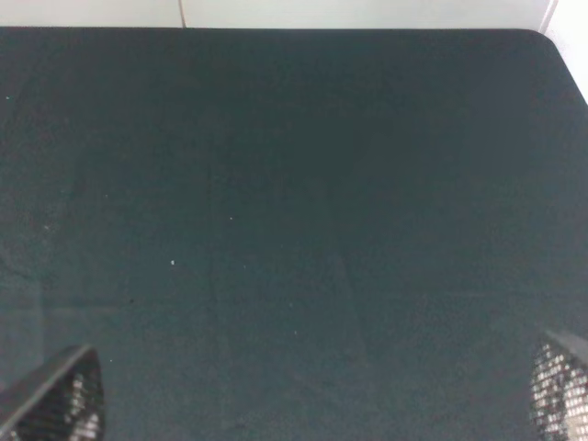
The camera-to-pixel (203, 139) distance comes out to 52cm.
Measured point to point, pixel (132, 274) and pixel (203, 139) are 16cm apart.
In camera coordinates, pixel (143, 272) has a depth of 43cm.
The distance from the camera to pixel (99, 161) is 50cm.
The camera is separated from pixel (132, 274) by 43cm.
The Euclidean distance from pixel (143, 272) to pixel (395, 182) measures 23cm.
